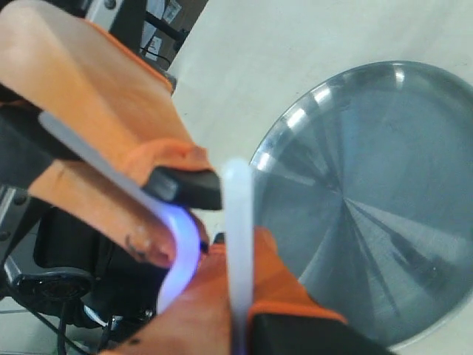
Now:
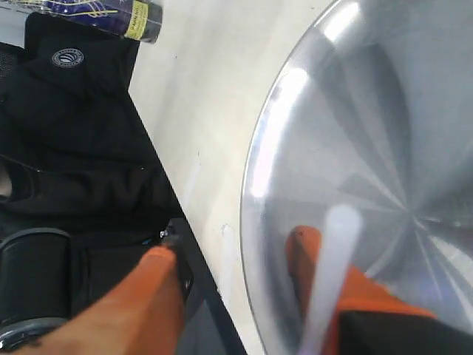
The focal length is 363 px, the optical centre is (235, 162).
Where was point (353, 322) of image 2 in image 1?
on the gripper
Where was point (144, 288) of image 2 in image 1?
on the gripper
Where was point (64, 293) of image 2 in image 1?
[98, 250]
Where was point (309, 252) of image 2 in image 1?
on the gripper
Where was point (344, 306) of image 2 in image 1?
on the gripper
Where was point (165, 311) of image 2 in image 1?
on the gripper
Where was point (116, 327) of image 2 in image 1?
on the gripper
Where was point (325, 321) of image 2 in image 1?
on the gripper
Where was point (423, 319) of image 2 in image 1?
on the gripper
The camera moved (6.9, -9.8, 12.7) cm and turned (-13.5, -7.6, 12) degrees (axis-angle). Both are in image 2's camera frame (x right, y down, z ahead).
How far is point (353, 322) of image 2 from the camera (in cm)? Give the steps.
Match in image 1: it moves with the camera, so can't triangulate
Depth by eye ≈ 7.5 cm
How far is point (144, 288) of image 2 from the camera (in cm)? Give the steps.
Match in image 1: it moves with the camera, so can't triangulate
Depth by eye ≈ 8.2 cm
